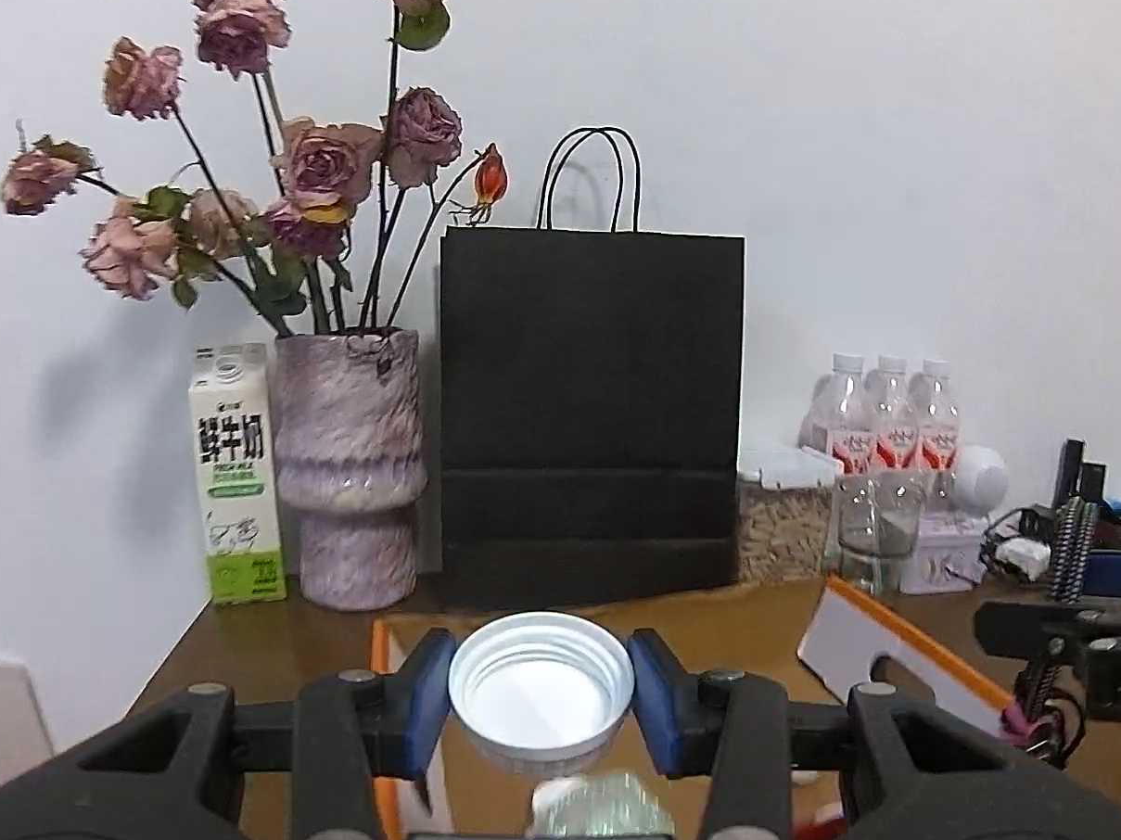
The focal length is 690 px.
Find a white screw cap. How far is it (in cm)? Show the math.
Pixel: (541, 699)
Endpoints: (456, 654), (620, 726)
Span in pixels = √((620 - 456)² + (726 - 654)²) = 179 px
Actual span ≈ 3.4 cm
Depth = focal length × actual span / span in pixels = 690 × 3.4 / 179 = 13.1 cm
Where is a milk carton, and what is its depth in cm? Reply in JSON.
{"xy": [235, 477], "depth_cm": 57.4}
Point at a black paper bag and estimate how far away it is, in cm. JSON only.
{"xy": [592, 421], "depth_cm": 58.0}
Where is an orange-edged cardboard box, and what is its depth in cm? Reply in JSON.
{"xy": [903, 653], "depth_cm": 40.0}
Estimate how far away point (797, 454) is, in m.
0.67
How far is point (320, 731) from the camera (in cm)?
8.5
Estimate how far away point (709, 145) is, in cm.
63.4
